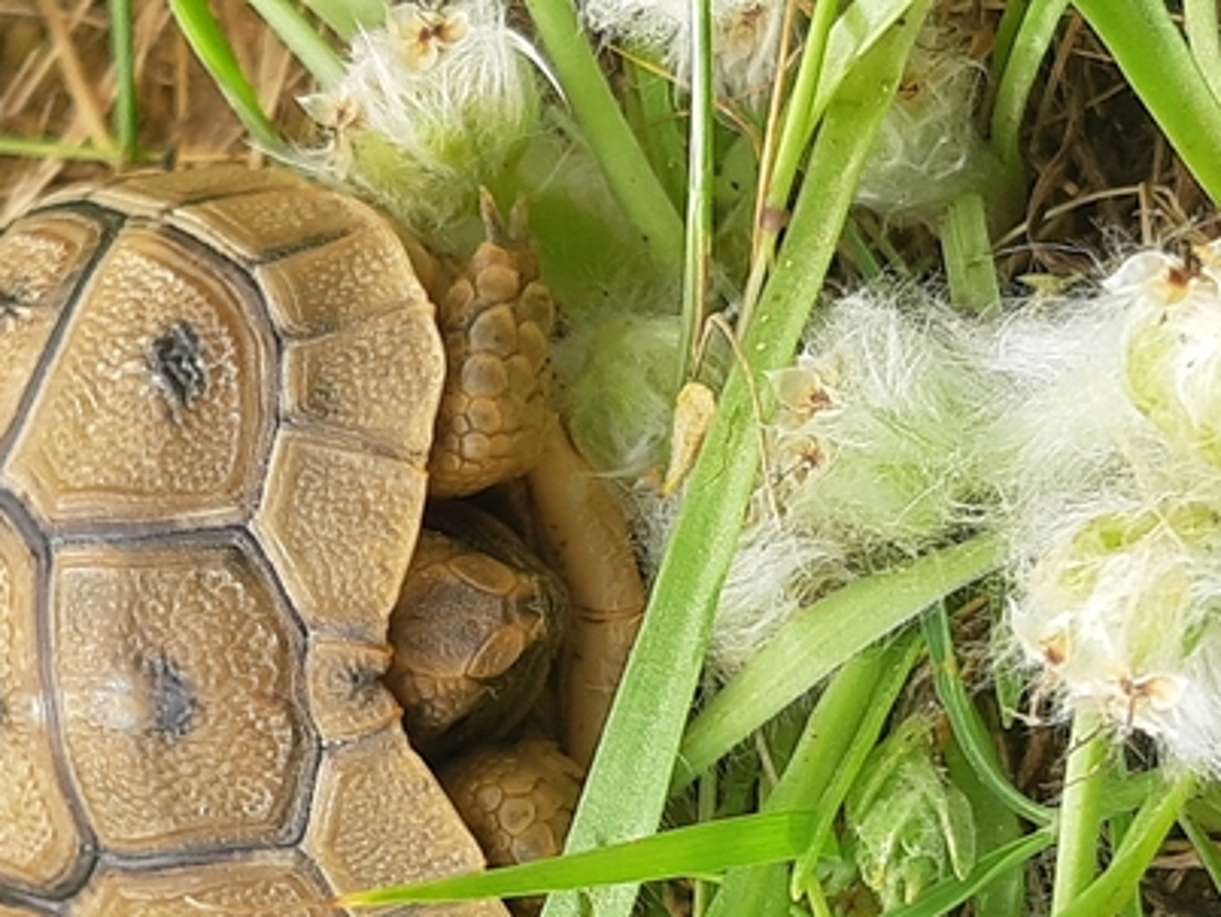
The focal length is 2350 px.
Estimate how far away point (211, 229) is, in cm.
11.6
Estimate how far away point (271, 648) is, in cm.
11.2
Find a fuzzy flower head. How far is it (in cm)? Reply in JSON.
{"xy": [1183, 499], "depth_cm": 9.4}
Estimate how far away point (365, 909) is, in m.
0.116
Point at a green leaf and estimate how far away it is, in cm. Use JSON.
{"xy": [624, 860], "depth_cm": 9.8}
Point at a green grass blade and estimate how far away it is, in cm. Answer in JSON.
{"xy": [651, 709], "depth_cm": 10.3}
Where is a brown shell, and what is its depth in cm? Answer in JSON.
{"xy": [168, 627], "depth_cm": 11.2}
